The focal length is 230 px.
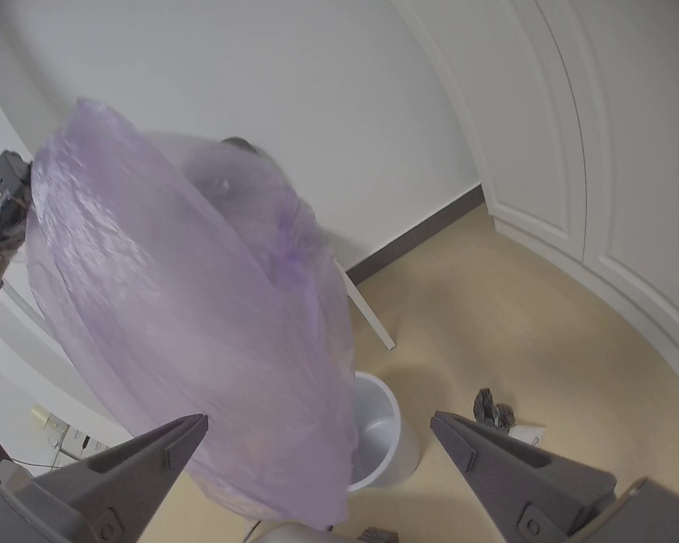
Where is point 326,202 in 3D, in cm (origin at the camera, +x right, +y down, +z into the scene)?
(-4.6, -26.2, 88.4)

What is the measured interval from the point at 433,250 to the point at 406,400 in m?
0.631

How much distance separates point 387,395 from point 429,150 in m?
0.894

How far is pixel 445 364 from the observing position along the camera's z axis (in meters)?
0.588

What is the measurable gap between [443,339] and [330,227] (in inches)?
22.62

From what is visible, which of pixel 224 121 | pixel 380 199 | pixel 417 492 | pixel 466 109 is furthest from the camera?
pixel 380 199

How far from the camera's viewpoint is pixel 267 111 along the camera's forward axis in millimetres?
692

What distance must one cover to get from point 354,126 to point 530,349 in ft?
2.844

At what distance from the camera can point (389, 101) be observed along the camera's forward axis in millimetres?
757

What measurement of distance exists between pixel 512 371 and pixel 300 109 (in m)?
0.983

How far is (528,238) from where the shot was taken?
0.667m

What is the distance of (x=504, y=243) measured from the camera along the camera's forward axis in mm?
784

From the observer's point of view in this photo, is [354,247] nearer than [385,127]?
No

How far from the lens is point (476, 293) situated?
2.302ft

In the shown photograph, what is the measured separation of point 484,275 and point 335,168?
634 mm

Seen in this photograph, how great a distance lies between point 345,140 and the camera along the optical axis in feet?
2.610

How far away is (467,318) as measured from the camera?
0.657m

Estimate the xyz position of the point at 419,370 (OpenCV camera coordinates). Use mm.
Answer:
(231, 274, 615)

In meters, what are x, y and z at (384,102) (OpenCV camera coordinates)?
(0.168, -0.608, 0.756)

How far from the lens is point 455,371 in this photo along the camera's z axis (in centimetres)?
55.6

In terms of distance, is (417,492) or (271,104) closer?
(417,492)

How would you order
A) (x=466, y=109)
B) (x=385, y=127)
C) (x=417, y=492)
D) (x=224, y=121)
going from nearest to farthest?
(x=417, y=492)
(x=466, y=109)
(x=224, y=121)
(x=385, y=127)

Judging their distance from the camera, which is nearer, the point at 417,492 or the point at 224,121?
the point at 417,492
